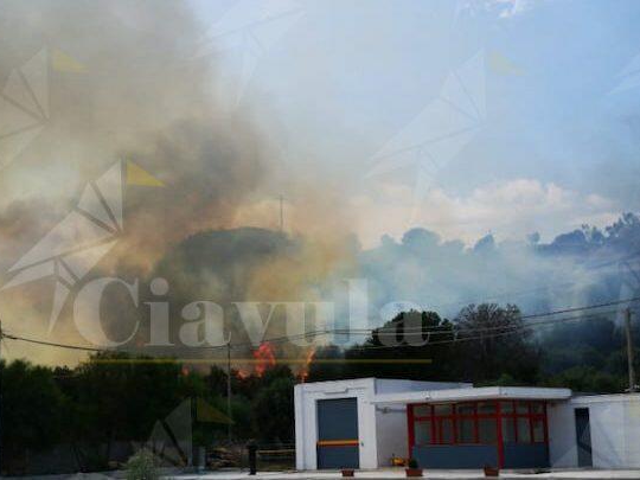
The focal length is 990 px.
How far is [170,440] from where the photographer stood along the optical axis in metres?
56.0

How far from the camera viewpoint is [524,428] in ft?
127

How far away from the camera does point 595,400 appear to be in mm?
38115

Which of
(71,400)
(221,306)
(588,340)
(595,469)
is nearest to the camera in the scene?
(595,469)

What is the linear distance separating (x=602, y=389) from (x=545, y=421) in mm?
26060

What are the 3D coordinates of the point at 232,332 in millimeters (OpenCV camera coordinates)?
(-5965, 6337, 67738)

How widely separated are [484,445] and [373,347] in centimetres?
3643

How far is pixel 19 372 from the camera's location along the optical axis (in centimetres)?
4734

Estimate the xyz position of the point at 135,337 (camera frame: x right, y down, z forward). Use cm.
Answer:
(-1078, 570, 5745)

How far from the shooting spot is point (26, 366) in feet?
157

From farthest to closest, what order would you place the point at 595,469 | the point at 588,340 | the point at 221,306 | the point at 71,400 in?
1. the point at 588,340
2. the point at 221,306
3. the point at 71,400
4. the point at 595,469

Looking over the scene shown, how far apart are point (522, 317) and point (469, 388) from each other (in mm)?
33288

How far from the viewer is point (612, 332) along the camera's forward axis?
7763 cm

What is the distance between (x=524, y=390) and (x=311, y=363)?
3841 centimetres

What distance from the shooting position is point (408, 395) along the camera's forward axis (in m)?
39.8

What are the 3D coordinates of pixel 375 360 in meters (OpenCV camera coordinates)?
(4.03, 8.93, 73.98)

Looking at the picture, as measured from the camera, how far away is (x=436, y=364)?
2906 inches

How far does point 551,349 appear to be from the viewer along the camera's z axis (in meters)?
76.9

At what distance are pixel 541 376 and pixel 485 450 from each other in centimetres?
3550

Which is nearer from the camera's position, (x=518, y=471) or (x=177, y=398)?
(x=518, y=471)

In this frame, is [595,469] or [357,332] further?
[357,332]

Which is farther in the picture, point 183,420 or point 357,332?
point 357,332

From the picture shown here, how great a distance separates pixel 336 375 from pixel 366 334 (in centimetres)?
390
